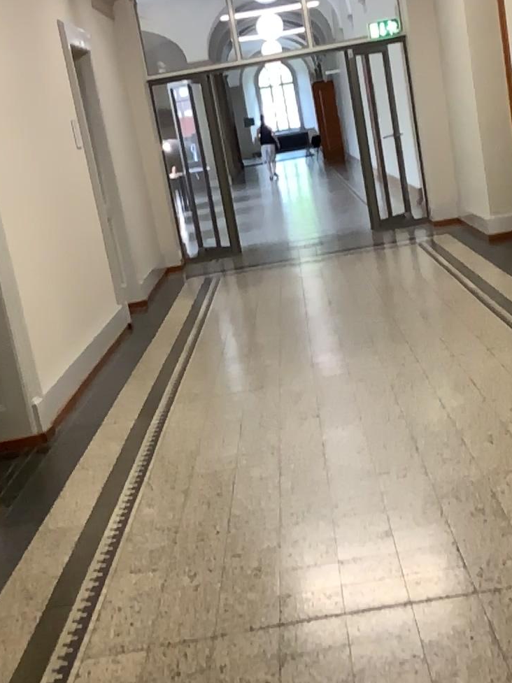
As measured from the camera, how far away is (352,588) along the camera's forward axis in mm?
3512

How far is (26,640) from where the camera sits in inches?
139

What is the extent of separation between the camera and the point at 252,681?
3.03 metres

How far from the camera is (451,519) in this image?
3918 millimetres

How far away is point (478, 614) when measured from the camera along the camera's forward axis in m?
3.18
